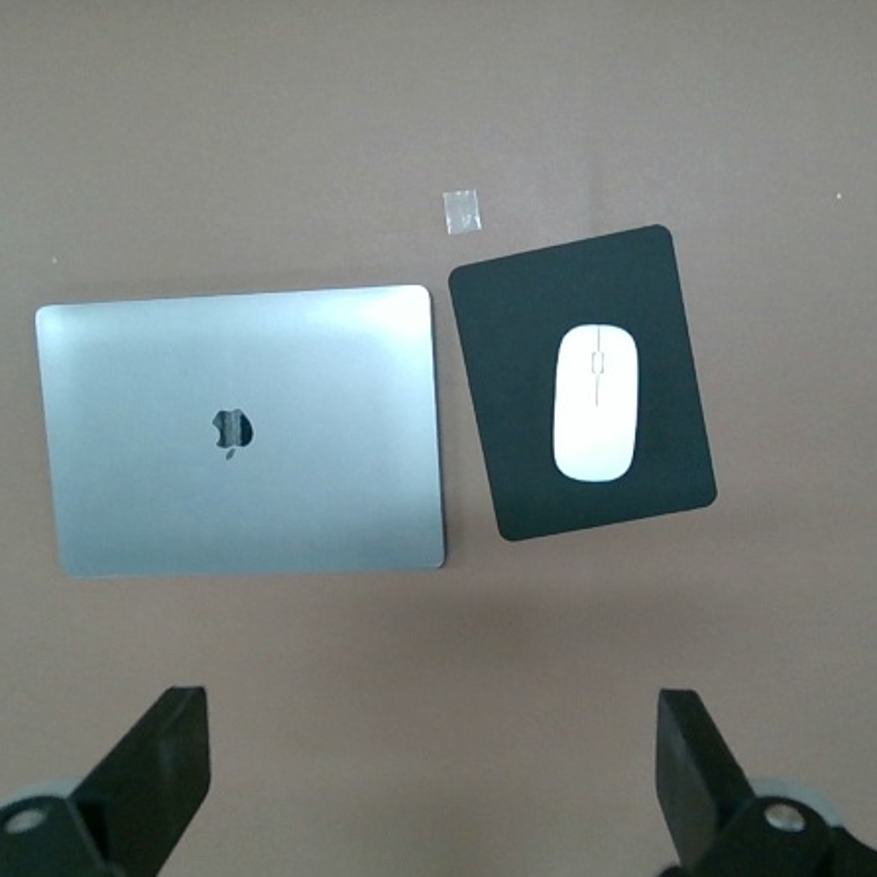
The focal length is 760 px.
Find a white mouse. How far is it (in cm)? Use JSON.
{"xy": [596, 372], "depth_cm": 55.3}
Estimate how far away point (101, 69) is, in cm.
55.9
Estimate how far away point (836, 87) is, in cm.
52.2
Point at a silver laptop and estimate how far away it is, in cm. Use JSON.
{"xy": [236, 435], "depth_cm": 57.1}
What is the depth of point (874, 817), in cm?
57.7
